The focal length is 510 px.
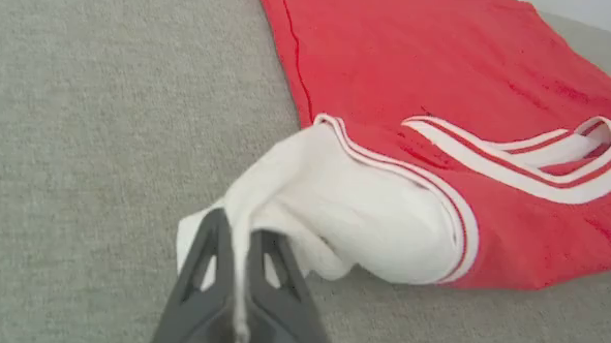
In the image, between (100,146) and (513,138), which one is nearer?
(100,146)

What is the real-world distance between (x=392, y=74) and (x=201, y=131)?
0.14 m

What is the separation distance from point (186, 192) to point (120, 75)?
6.6cm

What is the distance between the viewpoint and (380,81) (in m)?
0.30

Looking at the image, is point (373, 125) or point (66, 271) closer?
point (66, 271)

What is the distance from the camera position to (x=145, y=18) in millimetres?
254

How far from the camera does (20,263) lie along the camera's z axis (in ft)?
0.51

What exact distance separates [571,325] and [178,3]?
262mm

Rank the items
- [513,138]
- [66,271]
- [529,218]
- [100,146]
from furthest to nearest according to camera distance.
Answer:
1. [513,138]
2. [529,218]
3. [100,146]
4. [66,271]

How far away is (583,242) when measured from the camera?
0.26 meters

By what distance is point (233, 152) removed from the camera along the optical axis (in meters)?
0.22

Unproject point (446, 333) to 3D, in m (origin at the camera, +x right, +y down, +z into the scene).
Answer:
(0.058, 0.068, 0.223)

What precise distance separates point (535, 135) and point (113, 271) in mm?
264

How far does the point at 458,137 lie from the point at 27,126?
0.670 ft

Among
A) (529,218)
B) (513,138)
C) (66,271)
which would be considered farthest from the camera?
(513,138)

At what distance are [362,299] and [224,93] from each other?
0.11m

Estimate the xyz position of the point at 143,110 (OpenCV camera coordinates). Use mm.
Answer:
(-70, -26, 213)

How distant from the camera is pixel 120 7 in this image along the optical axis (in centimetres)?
25.1

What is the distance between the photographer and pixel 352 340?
0.655ft

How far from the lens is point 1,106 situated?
185 mm

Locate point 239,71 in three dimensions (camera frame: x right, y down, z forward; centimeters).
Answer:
(-3.4, -5.0, 25.6)

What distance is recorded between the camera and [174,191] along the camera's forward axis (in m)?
0.20
